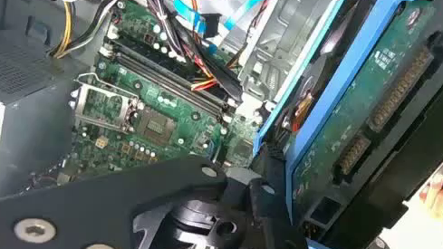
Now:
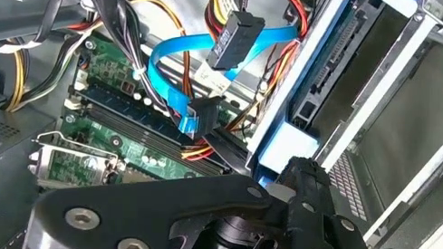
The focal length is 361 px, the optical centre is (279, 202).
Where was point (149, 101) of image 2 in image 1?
[165, 50]
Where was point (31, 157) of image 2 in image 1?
[72, 94]
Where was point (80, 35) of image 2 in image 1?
out of view
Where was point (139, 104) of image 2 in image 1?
[157, 52]
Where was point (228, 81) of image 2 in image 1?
[226, 31]
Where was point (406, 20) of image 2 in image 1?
out of view
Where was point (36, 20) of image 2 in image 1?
out of view
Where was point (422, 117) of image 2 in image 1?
hidden
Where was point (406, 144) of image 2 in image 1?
hidden
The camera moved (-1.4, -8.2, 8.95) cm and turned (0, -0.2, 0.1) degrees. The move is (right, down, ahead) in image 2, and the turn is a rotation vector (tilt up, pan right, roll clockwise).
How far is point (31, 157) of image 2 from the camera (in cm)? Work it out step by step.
Match in image 1: (72, 94)
Lens distortion: too large to triangulate
Depth by eye ≈ 31.3 cm
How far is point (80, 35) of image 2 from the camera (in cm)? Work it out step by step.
Match in image 1: out of view, so can't triangulate
Depth by eye ≈ 27.5 cm
